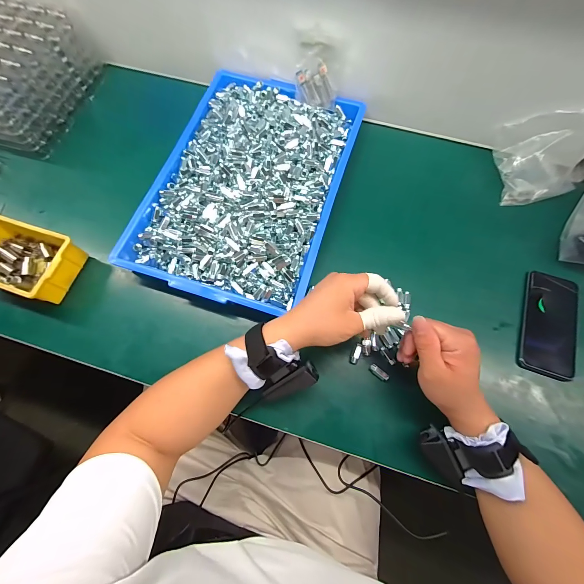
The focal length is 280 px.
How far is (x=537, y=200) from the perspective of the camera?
0.48 meters

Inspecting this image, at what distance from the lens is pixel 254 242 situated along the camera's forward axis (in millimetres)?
404

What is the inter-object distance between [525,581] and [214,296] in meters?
0.48

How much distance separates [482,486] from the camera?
307mm

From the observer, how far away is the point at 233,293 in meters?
0.40

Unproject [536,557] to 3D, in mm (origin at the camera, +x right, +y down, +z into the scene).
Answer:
(259, 282, 299)

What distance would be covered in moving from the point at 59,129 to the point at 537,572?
964 mm

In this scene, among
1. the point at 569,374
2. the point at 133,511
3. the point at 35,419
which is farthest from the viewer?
the point at 35,419

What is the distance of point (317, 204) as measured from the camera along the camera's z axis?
45.2cm

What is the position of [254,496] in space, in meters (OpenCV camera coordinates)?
(-0.062, 0.340, 0.470)

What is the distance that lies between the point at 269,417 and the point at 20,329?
40.0 centimetres

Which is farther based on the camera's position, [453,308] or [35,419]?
[35,419]

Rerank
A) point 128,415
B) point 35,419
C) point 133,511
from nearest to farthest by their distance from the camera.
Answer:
1. point 133,511
2. point 128,415
3. point 35,419

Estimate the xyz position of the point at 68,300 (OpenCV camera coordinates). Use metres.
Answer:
(-0.351, 0.013, 0.443)

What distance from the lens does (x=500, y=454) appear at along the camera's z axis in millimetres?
293

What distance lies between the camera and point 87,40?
1.823 feet

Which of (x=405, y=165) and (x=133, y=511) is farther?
(x=405, y=165)

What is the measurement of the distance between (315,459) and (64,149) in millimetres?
730

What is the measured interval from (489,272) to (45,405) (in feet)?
5.07

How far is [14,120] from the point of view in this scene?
471 millimetres

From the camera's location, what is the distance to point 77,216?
504mm

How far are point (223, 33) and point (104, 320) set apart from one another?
55.3 centimetres
